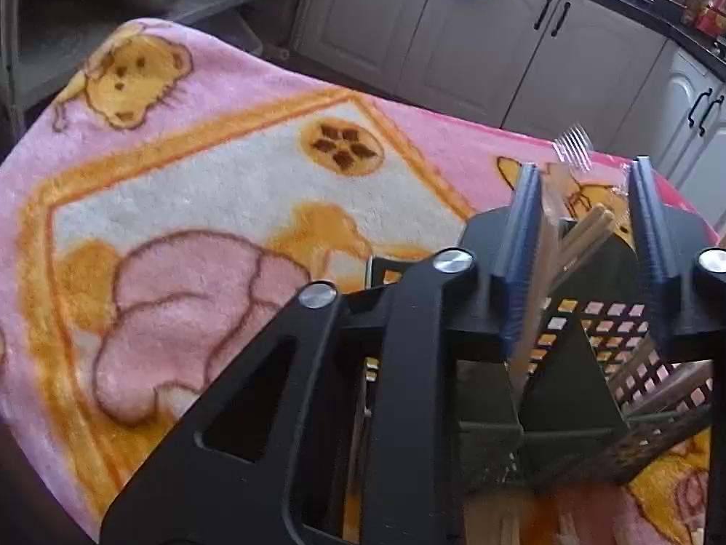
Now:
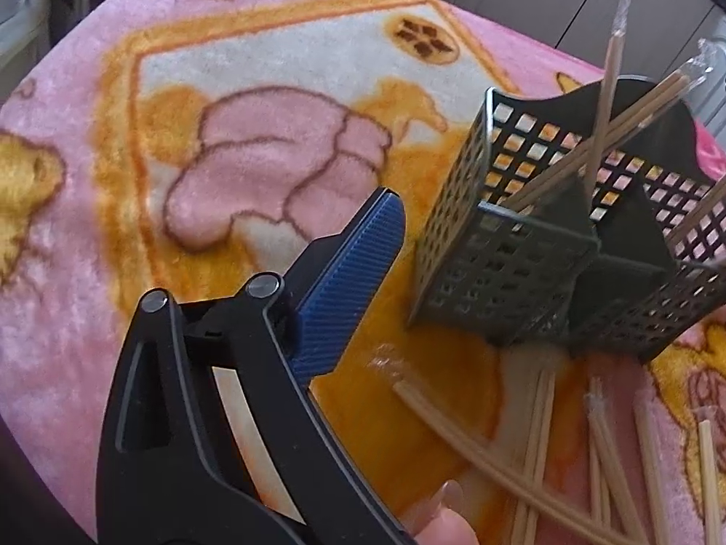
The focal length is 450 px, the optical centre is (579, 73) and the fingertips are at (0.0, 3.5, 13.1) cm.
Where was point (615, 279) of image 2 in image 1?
[557, 445]
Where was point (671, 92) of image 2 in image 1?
[594, 231]
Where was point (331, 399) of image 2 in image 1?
out of view
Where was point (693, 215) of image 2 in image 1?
[640, 350]
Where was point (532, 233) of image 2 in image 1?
[443, 432]
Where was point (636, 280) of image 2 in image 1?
[583, 443]
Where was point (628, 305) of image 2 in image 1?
[584, 457]
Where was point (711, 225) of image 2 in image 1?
[659, 362]
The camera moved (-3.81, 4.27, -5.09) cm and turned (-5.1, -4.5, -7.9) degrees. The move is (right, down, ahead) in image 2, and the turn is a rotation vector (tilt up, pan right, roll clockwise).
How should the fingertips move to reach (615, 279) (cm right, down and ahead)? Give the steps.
In image 1: (557, 445)
Lens distortion: too large to triangulate
Depth by eye: about 21.7 cm
Right of the camera: about 1.9 cm
Down from the camera: about 10.8 cm
Offset = (right, down, depth) - fingertips = (1.9, 10.8, 21.7) - (0.0, 3.5, 13.1) = (1.9, 7.3, 8.6) cm
Between the fingers? no
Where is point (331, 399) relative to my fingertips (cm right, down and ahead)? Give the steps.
In image 1: out of view, so can't triangulate
Depth by eye: about 14.4 cm
Right of the camera: about -11.6 cm
Down from the camera: about 15.3 cm
Offset = (right, down, depth) - fingertips = (-11.6, 15.3, 14.4) - (0.0, 3.5, 13.1) = (-11.6, 11.8, 1.3) cm
Between the fingers? no
